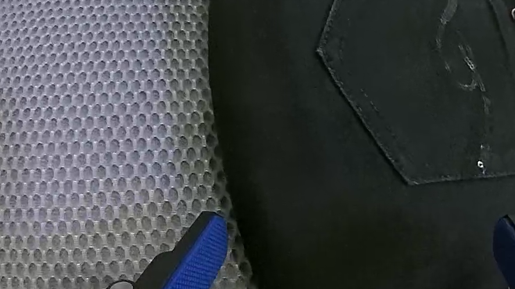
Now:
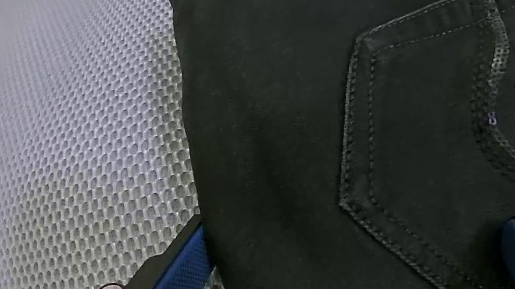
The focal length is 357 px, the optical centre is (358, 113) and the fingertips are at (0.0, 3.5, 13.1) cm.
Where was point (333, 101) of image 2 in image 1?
out of view
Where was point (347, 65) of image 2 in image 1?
out of view
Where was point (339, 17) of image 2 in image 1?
out of view
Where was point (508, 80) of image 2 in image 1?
[451, 26]
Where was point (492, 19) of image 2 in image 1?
out of view
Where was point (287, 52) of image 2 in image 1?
out of view
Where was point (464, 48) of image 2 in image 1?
out of view
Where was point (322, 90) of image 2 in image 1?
out of view
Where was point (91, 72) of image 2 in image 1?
out of view
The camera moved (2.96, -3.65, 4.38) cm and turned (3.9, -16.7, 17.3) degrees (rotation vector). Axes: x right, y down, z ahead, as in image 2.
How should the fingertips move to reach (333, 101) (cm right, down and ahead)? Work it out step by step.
In image 1: out of view, so can't triangulate
Depth by eye ~ 11.9 cm
Right of the camera = (x - centre x) * depth / focal length = (333 - 358) * 11.9 / 357 = -0.8 cm
Down from the camera = (y - centre y) * depth / focal length = (101 - 113) * 11.9 / 357 = -0.4 cm
From the fingertips = (right, down, depth) - fingertips = (-0.8, -0.4, 11.9) - (0.0, 3.5, 13.1) = (-0.8, -3.9, -1.2) cm
Would the fingertips close on that exact spot? no
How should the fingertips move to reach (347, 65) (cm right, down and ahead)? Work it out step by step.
In image 1: out of view, so can't triangulate
Depth by eye ~ 12.5 cm
Right of the camera = (x - centre x) * depth / focal length = (347 - 358) * 12.5 / 357 = -0.4 cm
Down from the camera = (y - centre y) * depth / focal length = (65 - 113) * 12.5 / 357 = -1.7 cm
From the fingertips = (right, down, depth) - fingertips = (-0.4, -1.7, 12.5) - (0.0, 3.5, 13.1) = (-0.4, -5.2, -0.6) cm
Would the fingertips close on that exact spot? no
